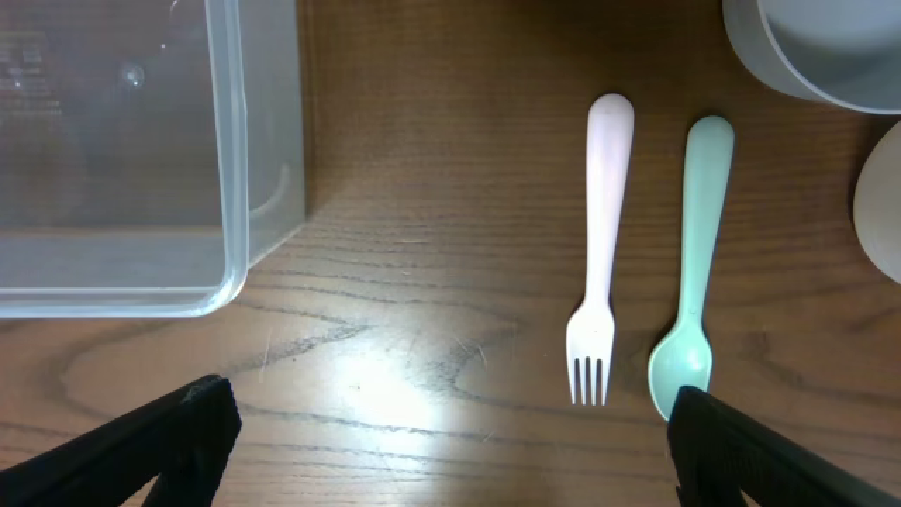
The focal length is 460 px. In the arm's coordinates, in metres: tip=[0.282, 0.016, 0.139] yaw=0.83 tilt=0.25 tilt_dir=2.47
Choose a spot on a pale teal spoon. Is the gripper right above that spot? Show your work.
Pale teal spoon: pixel (680, 365)
Where the gripper would land: (452, 266)
Gap right in the picture ≈ 0.124 m
Gap up in the picture ≈ -0.052 m
Picture right, in the arm's axes = (cos(yaw), sin(yaw)) = (cos(0.83), sin(0.83)) = (0.675, 0.738)
Picture up, in the arm's axes = (-sin(yaw), cos(yaw)) = (-0.738, 0.675)
Move = gap right * picture right + gap up * picture up = 0.124 * (0.675, 0.738) + (-0.052) * (-0.738, 0.675) = (0.122, 0.056) m
Target = tip + move = (0.282, 0.016) + (0.122, 0.056) = (0.404, 0.072) m
Length of the move = sqrt(0.122^2 + 0.056^2) = 0.134 m
Lined up (within 0.02 m)? 0.134 >= 0.02, so no
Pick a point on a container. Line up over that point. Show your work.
Container: pixel (151, 119)
Where the gripper would land: (452, 266)
Gap right in the picture ≈ -0.157 m
Gap up in the picture ≈ 0.076 m
Picture right, in the arm's axes = (cos(yaw), sin(yaw)) = (cos(0.83), sin(0.83)) = (0.675, 0.738)
Picture up, in the arm's axes = (-sin(yaw), cos(yaw)) = (-0.738, 0.675)
Move = gap right * picture right + gap up * picture up = -0.157 * (0.675, 0.738) + 0.076 * (-0.738, 0.675) = (-0.162, -0.065) m
Target = tip + move = (0.282, 0.016) + (-0.162, -0.065) = (0.120, -0.049) m
Length of the move = sqrt((-0.162)^2 + (-0.065)^2) = 0.175 m
Lined up before moving (within 0.02 m)? 0.175 >= 0.02, so no
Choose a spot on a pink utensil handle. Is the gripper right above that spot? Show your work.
Pink utensil handle: pixel (611, 114)
Where the gripper would land: (452, 266)
Gap right in the picture ≈ 0.076 m
Gap up in the picture ≈ 0.078 m
Picture right, in the arm's axes = (cos(yaw), sin(yaw)) = (cos(0.83), sin(0.83)) = (0.675, 0.738)
Picture up, in the arm's axes = (-sin(yaw), cos(yaw)) = (-0.738, 0.675)
Move = gap right * picture right + gap up * picture up = 0.076 * (0.675, 0.738) + 0.078 * (-0.738, 0.675) = (-0.006, 0.109) m
Target = tip + move = (0.282, 0.016) + (-0.006, 0.109) = (0.276, 0.125) m
Length of the move = sqrt((-0.006)^2 + 0.109^2) = 0.109 m
Lined up (within 0.02 m)? 0.109 >= 0.02, so no
